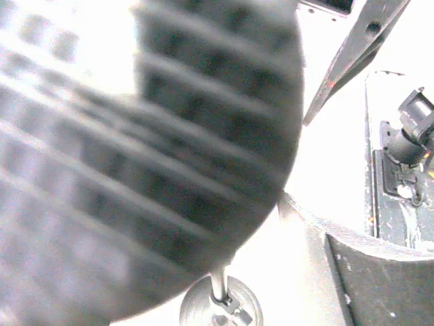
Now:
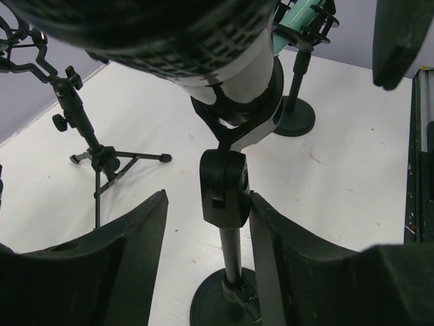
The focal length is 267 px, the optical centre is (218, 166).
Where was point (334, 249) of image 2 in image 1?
on the gripper
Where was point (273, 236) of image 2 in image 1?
on the gripper
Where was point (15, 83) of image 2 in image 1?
out of view
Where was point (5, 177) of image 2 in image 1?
out of view
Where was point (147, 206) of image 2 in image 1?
on the gripper
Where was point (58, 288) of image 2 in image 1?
on the gripper
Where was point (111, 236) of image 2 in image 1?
on the gripper
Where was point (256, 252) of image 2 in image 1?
on the gripper
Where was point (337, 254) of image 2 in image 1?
on the gripper
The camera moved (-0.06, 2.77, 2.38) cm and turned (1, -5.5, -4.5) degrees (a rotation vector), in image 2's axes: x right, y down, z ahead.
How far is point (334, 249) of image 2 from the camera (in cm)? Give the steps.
In image 1: it moves with the camera, so can't triangulate
Depth: about 7.4 cm
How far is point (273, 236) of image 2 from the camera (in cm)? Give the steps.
In image 1: it moves with the camera, so can't triangulate
Depth: about 8.7 cm
